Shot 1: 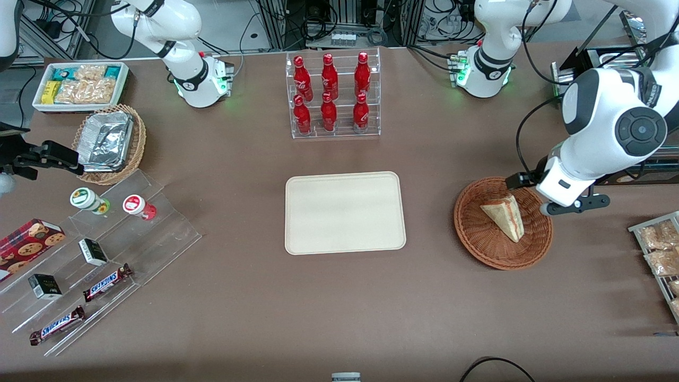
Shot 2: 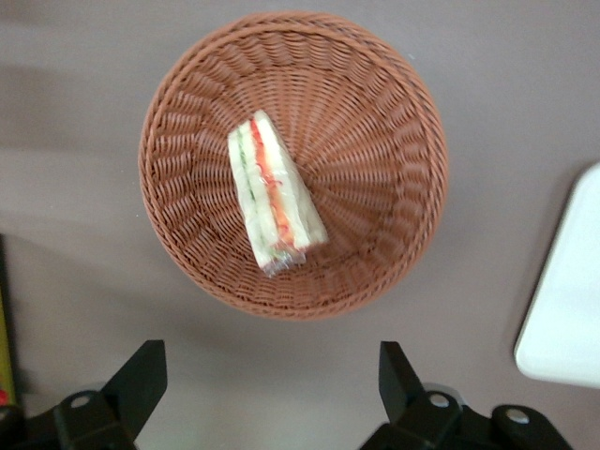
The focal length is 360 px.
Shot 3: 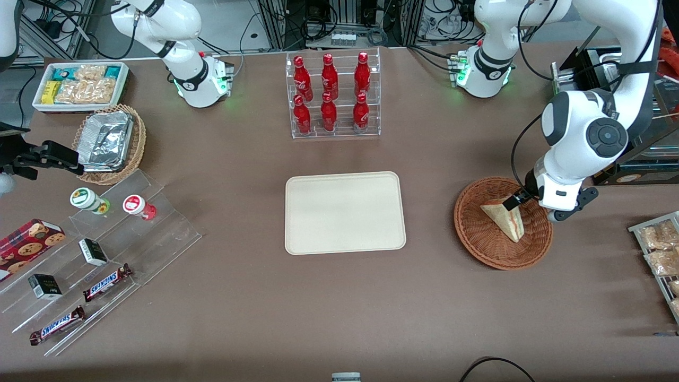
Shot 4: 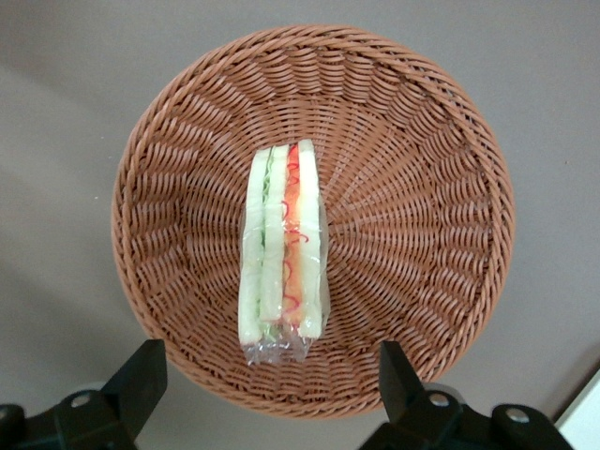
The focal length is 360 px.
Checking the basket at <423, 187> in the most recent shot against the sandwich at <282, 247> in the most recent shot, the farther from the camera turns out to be the basket.
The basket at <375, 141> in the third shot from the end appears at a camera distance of 14 inches.
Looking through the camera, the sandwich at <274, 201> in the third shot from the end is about 12 inches away.
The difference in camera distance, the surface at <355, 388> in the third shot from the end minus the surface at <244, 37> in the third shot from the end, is 7 inches.
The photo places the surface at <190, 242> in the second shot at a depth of 15 inches.
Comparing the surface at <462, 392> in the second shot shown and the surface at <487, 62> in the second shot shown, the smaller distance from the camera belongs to the surface at <487, 62> in the second shot shown.
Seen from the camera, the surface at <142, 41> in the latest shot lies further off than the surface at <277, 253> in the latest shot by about 3 inches.
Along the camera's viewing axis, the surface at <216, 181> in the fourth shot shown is 12 inches out.
